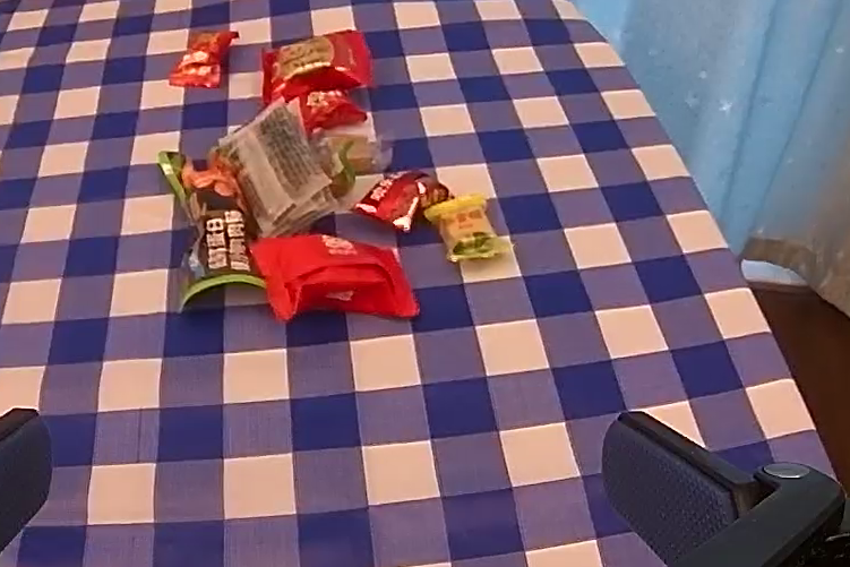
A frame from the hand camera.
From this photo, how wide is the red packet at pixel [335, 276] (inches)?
1.3
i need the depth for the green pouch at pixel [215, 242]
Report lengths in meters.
0.398
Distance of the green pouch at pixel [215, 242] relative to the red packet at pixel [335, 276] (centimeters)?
6.5
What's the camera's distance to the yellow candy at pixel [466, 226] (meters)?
0.400
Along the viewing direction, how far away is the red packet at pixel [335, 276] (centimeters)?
36.9
